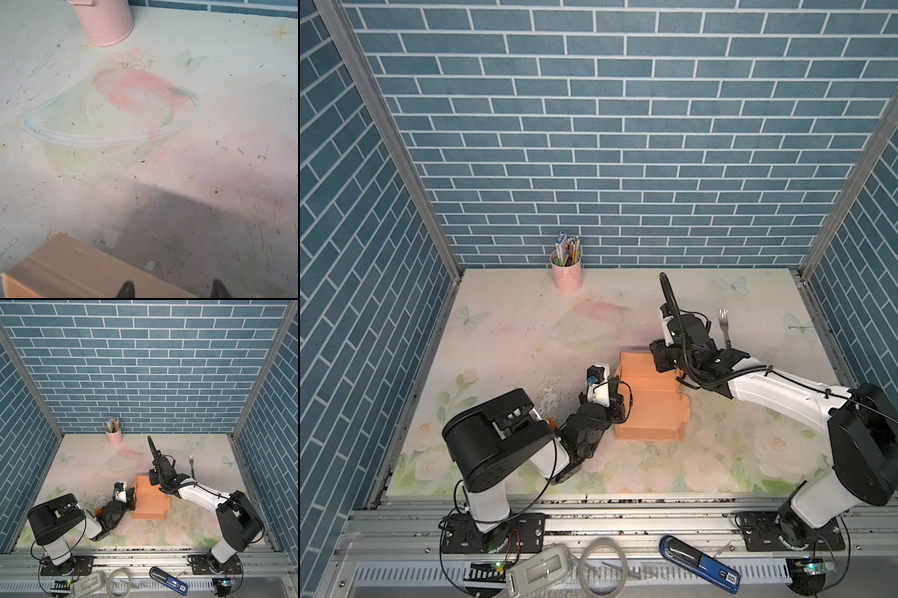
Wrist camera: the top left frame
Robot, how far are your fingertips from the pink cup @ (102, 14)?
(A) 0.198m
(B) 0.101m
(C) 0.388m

(C)

